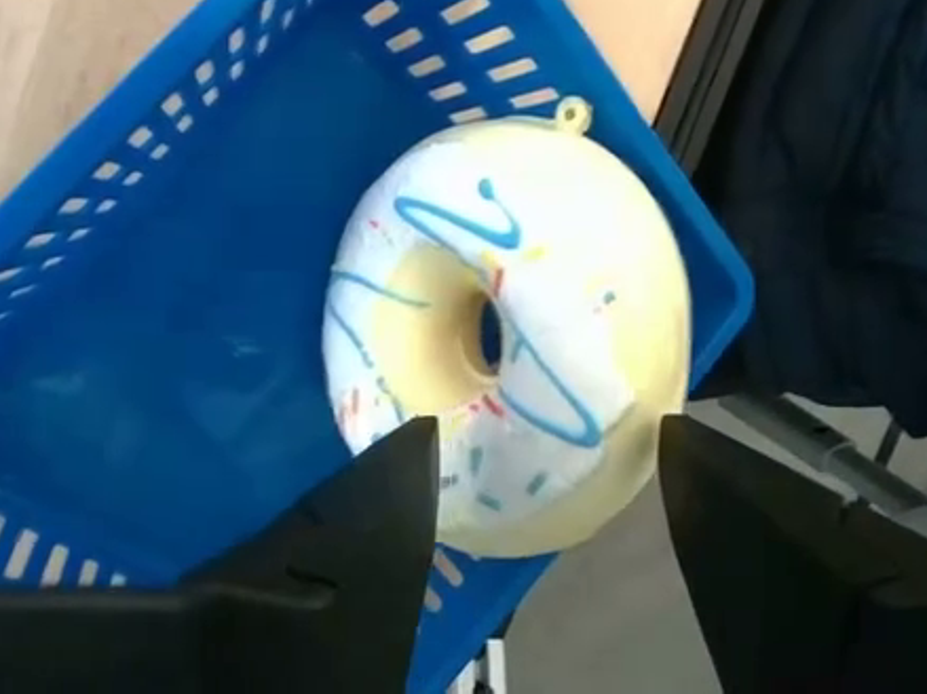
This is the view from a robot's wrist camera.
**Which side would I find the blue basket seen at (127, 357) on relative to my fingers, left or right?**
Left

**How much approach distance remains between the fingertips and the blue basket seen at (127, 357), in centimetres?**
3.7 centimeters

